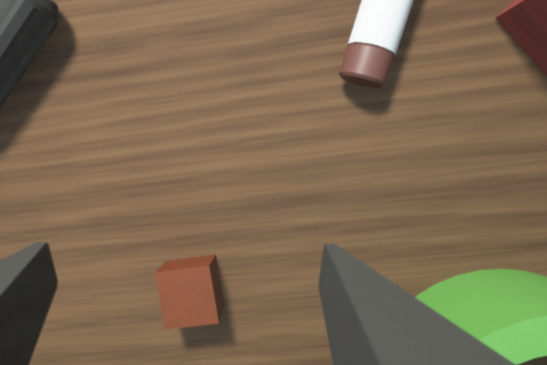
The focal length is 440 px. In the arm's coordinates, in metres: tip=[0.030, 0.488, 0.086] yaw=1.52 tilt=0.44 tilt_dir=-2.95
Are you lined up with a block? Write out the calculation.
Block: at (189, 292)
Spot straight below the gripper: (222, 219)
Gap right in the image ≈ -0.010 m
Gap up in the image ≈ -0.026 m
Image right, in the arm's axes = (cos(yaw), sin(yaw)) = (cos(1.52), sin(1.52)) = (0.051, 0.999)
Image up, in the arm's axes = (-sin(yaw), cos(yaw)) = (-0.999, 0.051)
Move = gap right × image right + gap up × image up = -0.010 × (0.051, 0.999) + (-0.026) × (-0.999, 0.051) = (0.025, -0.011) m
New position = tip + move = (0.030, 0.488) + (0.025, -0.011) = (0.055, 0.477) m
Length of the move = √(0.025² + (-0.011)²) = 0.027 m
Lined up (within 0.02 m)? 0.027 ≥ 0.02, so no
